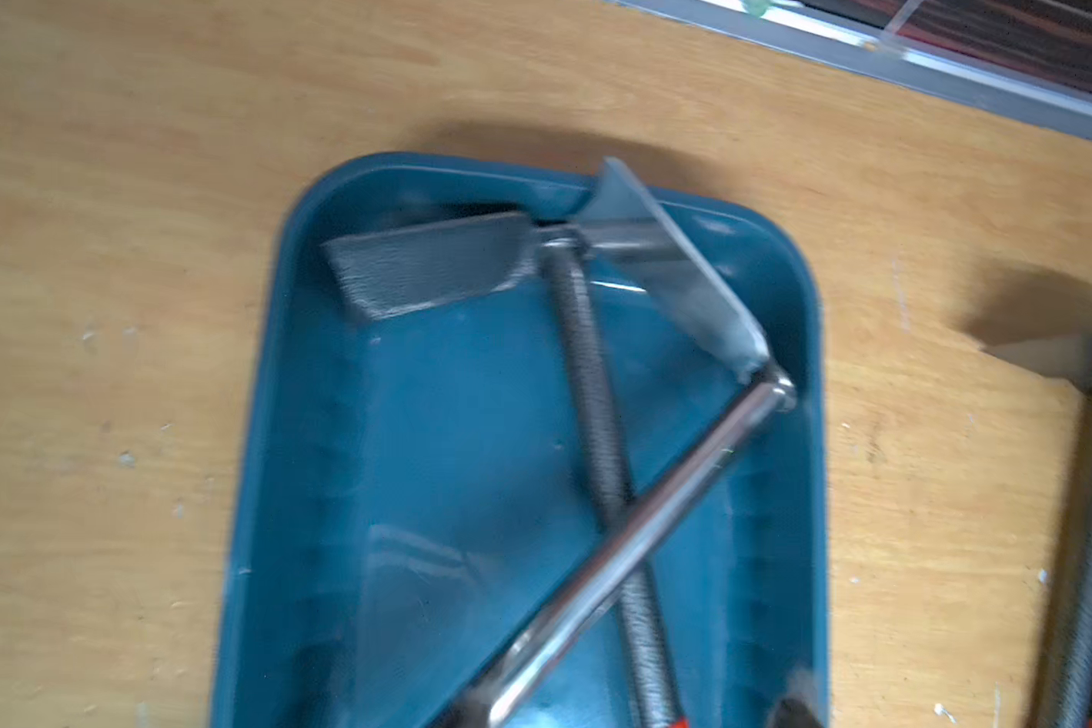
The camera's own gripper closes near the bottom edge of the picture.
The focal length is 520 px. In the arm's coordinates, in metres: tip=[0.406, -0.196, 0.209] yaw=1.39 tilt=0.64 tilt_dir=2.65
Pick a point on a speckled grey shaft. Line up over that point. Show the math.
Speckled grey shaft: pixel (1082, 578)
Where the gripper would land: (549, 600)
Offset right in the picture: about 0.338 m
Offset up in the picture: about -0.006 m (as if seen from straight overhead; perspective puts the point's pixel above the landing spot)
Picture right, in the arm's axes = (cos(yaw), sin(yaw)) = (cos(1.39), sin(1.39)) = (0.180, 0.984)
Picture up, in the arm's axes = (-sin(yaw), cos(yaw)) = (-0.984, 0.180)
Move = offset right * picture right + offset up * picture up = 0.338 * (0.180, 0.984) + (-0.006) * (-0.984, 0.180) = (0.067, 0.332) m
Target = tip + move = (0.406, -0.196) + (0.067, 0.332) = (0.473, 0.136) m
Length of the move = sqrt(0.067^2 + 0.332^2) = 0.339 m
Lined up before moving (within 0.02 m)? 0.339 >= 0.02, so no
